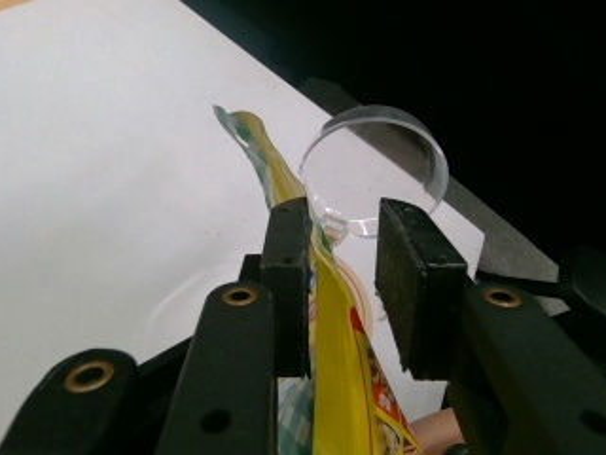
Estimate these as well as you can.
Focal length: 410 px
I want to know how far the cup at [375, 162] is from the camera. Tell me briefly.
The depth is 22.3 centimeters.
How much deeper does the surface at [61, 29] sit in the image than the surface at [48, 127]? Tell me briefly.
by 5.1 centimeters
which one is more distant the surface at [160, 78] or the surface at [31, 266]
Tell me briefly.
Probably the surface at [160, 78].
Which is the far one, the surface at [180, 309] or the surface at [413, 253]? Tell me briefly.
Looks like the surface at [180, 309].
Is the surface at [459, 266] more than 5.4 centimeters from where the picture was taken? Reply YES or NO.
YES.
